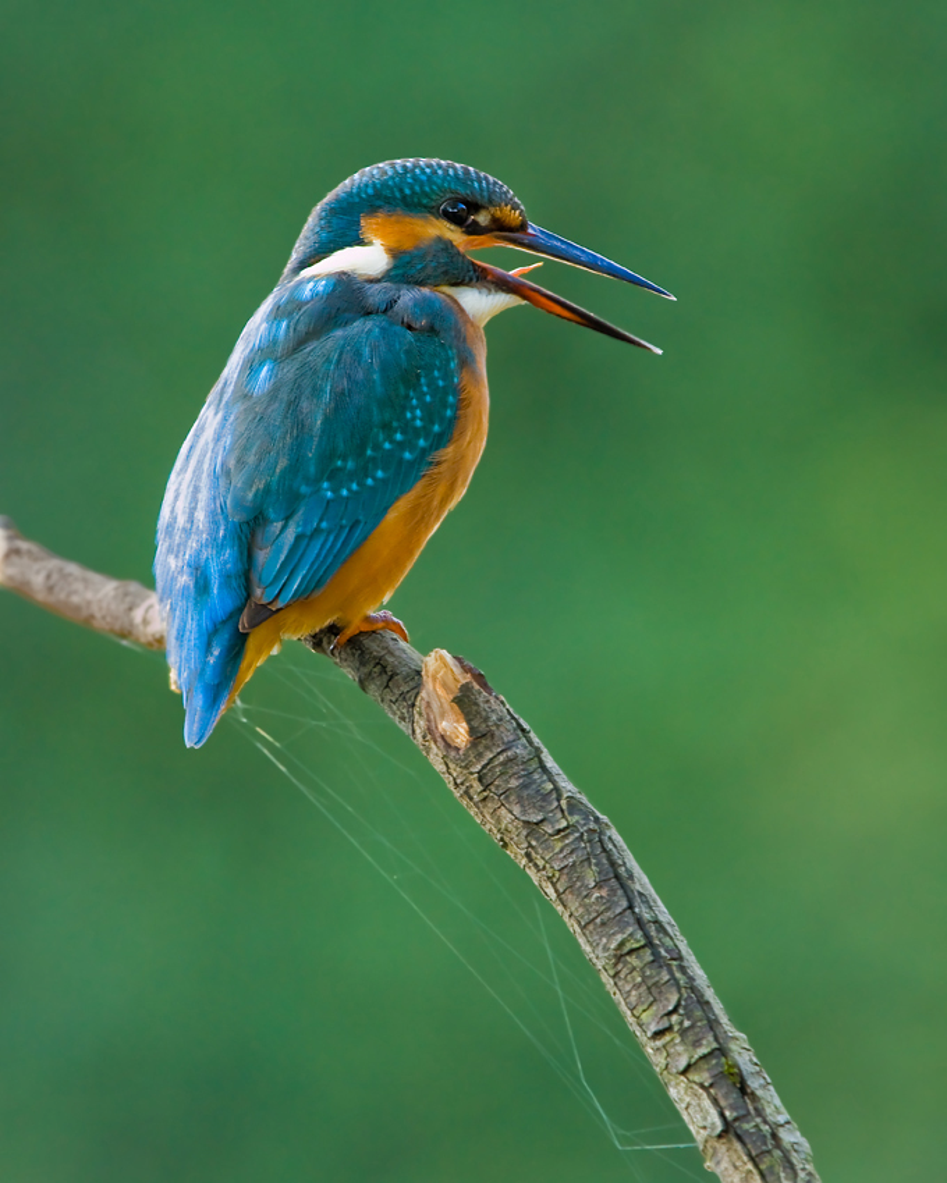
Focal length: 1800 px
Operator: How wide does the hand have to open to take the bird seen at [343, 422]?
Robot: 5.4 centimeters
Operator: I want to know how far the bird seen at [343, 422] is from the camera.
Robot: 35.6 centimeters
